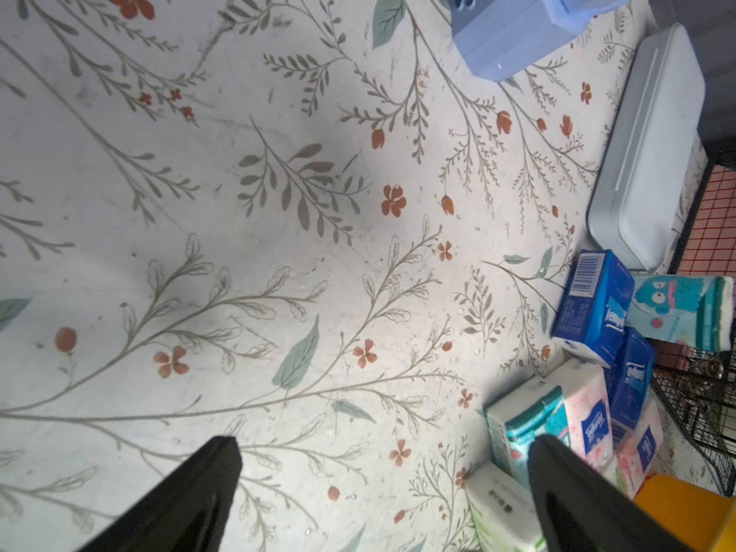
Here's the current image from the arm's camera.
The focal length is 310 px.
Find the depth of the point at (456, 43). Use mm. Roughly 185 mm.
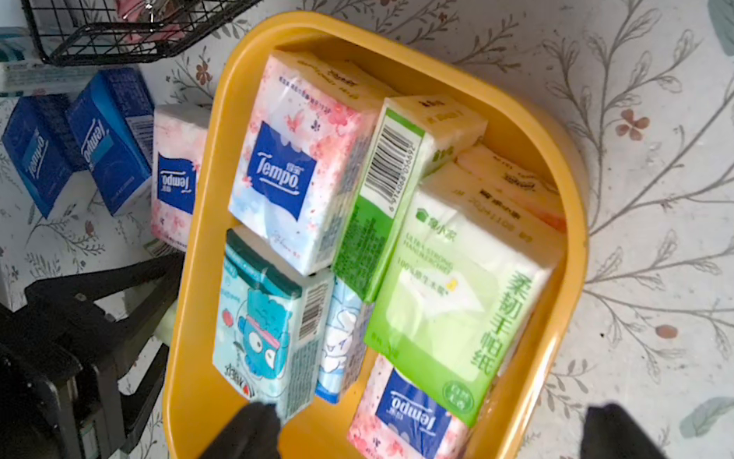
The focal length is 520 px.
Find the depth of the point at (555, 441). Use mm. Roughly 259 mm.
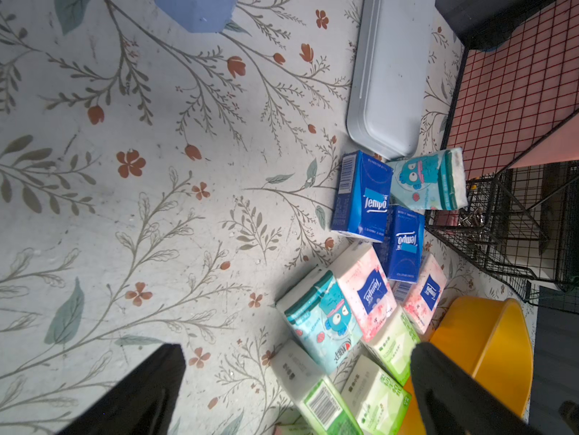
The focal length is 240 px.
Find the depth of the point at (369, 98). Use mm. Roughly 230 mm.
